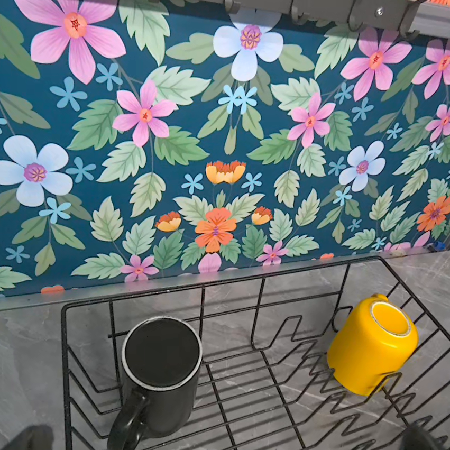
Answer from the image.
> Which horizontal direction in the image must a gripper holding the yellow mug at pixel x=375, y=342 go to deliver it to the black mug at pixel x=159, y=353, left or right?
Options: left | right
left
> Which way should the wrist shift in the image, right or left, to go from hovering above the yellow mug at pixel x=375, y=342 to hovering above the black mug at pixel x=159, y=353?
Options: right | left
left
